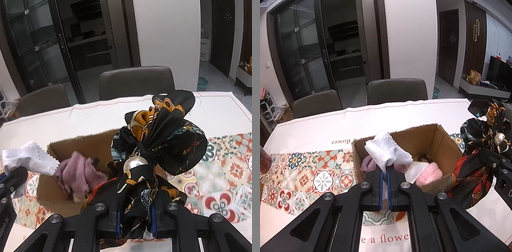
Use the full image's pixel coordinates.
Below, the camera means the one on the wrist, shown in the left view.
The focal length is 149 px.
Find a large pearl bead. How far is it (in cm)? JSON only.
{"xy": [133, 164], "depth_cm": 9.6}
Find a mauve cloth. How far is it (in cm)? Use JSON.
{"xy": [80, 175], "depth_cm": 29.7}
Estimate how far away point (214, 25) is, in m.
2.193
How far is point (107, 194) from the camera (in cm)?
8.7
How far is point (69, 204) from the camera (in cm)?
20.8
